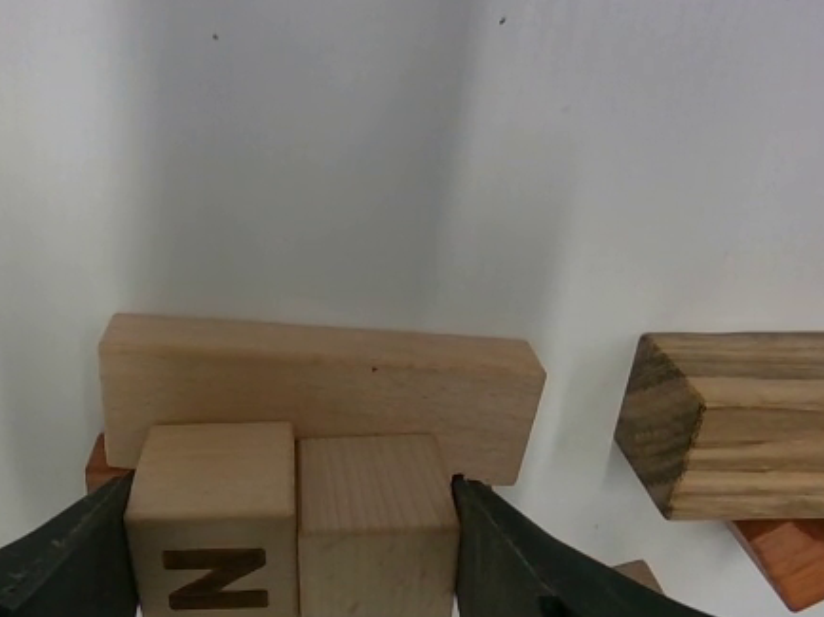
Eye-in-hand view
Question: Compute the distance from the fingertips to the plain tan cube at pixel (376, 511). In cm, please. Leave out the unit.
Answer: 2.2

